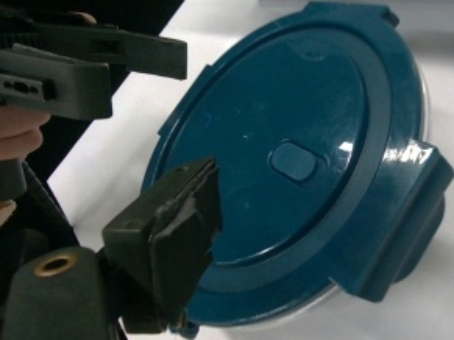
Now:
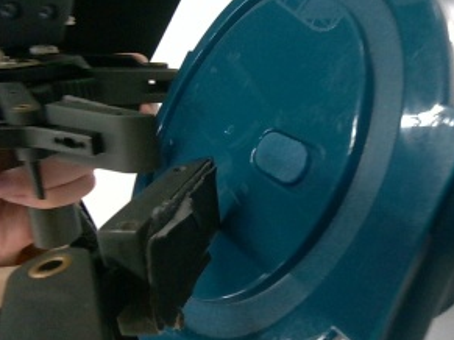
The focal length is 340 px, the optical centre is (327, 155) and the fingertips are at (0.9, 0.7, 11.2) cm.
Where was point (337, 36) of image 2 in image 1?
[342, 80]
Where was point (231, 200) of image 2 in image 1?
[243, 191]
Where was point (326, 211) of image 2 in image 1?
[324, 204]
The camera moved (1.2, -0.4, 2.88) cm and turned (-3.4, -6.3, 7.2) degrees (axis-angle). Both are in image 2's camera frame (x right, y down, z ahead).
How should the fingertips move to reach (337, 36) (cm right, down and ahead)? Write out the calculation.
Same point in image 1: (342, 80)
Lens distortion: small
Without the rotation = (342, 80) rotated by (3.4, 6.3, -7.2) degrees = (369, 54)
Shift in x = 369 − 337 = 32 px
Pixels from centre = 369 − 327 = 42 px
Depth = (focal length × move right − pixels from centre × move ahead) ÷ shift = (340 × 1.2 − 42 × 2.88) ÷ 32 = (408 − 120.96) ÷ 32 = 287.04 ÷ 32 = 9.0 cm
Right of the camera = (x − centre x) × depth ÷ focal length = (337 − 327) × 9.0 ÷ 340 = 0.3 cm
Down from the camera = (y − centre y) × depth ÷ focal length = (36 − 155) × 9.0 ÷ 340 = -3.1 cm
From the fingertips = (right, down, depth) − fingertips = (0.3, -3.1, 9.0) − (0.9, 0.7, 11.2) = (-0.6, -3.8, -2.2) cm
Between the fingers? no
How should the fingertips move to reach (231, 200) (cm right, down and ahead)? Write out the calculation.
Same point in image 1: (243, 191)
Lens distortion: small
Without the rotation = (243, 191) rotated by (3.4, 6.3, -7.2) degrees = (286, 178)
Shift in x = 286 − 231 = 55 px
Pixels from centre = 286 − 327 = -41 px
Depth = (focal length × move right − pixels from centre × move ahead) ÷ shift = (340 × 1.2 − (-41) × 2.88) ÷ 55 = (408 − (-118.08)) ÷ 55 = 526.08 ÷ 55 = 9.6 cm
Right of the camera = (x − centre x) × depth ÷ focal length = (231 − 327) × 9.6 ÷ 340 = -2.7 cm
Down from the camera = (y − centre y) × depth ÷ focal length = (200 − 155) × 9.6 ÷ 340 = 1.3 cm
From the fingertips = (right, down, depth) − fingertips = (-2.7, 1.3, 9.6) − (0.9, 0.7, 11.2) = (-3.6, 0.6, -1.6) cm
Between the fingers? maybe
